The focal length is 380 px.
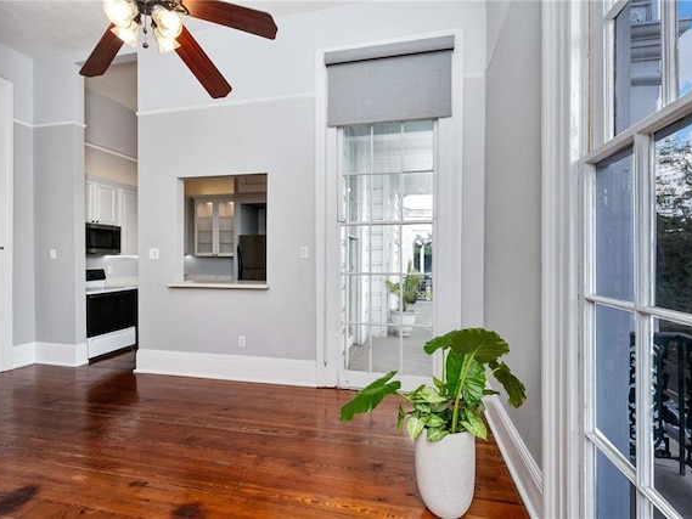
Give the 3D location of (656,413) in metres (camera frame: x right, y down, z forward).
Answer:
(0.77, 0.38, 0.97)

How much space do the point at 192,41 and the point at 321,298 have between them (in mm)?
2085

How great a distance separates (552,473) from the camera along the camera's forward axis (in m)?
1.46

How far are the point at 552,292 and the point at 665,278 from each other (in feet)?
1.76

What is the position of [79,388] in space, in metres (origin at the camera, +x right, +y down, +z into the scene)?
(-2.36, 1.14, 3.29)

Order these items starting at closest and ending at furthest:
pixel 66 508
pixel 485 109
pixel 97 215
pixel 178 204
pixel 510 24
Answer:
pixel 66 508
pixel 510 24
pixel 485 109
pixel 178 204
pixel 97 215

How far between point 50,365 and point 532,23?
5.11 meters

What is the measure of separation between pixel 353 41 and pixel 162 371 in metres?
3.53

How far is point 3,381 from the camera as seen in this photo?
346 cm

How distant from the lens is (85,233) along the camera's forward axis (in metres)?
4.24

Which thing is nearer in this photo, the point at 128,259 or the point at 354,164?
the point at 354,164

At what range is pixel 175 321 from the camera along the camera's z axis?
366cm

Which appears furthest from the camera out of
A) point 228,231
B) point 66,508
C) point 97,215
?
point 228,231

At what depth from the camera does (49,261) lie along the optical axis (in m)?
4.04

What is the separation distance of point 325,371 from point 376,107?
2296 millimetres

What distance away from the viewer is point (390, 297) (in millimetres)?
3309

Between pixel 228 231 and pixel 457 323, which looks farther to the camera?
pixel 228 231

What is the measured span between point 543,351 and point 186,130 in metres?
3.50

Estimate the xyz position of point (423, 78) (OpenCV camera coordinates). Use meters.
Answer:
(0.63, -1.47, 3.10)

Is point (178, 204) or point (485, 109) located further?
point (178, 204)

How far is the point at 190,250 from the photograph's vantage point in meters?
6.31

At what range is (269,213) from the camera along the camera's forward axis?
11.3 ft

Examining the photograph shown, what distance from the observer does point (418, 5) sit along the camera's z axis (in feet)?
10.3
